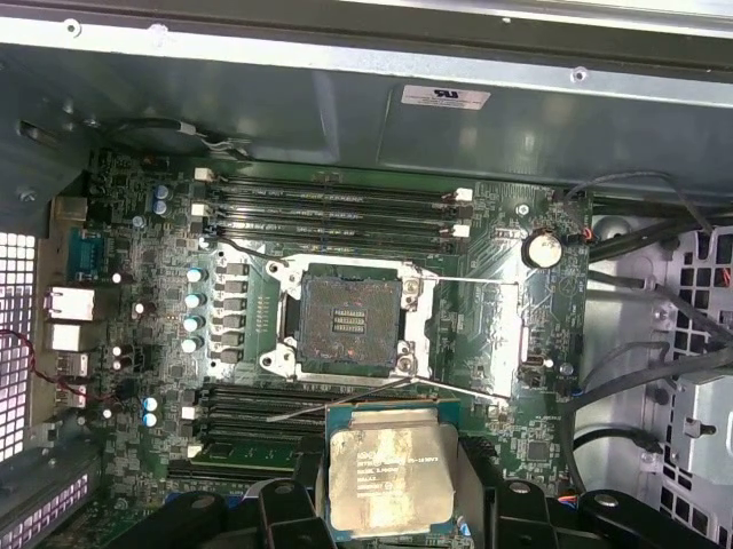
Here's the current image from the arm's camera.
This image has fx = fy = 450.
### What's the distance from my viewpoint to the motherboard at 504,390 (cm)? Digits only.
27.8

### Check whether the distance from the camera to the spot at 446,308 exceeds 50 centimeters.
no

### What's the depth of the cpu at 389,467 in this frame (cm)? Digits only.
14.6

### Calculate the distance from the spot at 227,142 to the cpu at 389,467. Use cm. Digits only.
19.2

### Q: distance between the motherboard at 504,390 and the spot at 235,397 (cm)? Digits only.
16.4

